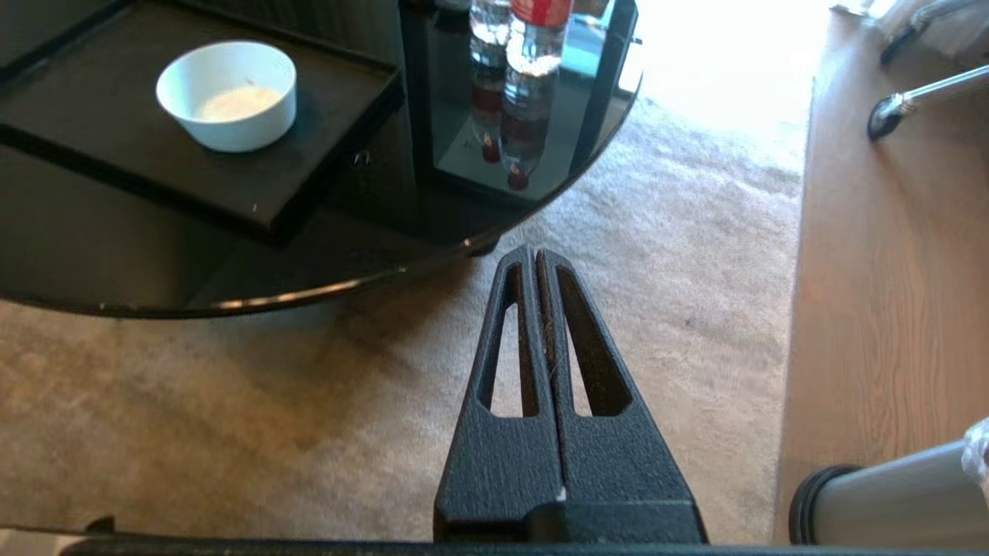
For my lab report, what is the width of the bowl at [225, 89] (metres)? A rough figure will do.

Around 0.12 metres across.

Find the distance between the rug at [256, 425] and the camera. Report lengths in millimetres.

It's roughly 758 millimetres from the lens.

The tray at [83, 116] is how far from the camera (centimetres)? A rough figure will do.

That's 48 centimetres.

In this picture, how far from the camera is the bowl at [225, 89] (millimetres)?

The bowl at [225, 89] sits about 505 millimetres away.

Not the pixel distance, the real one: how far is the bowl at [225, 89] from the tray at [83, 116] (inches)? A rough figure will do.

Estimated: 5 inches.

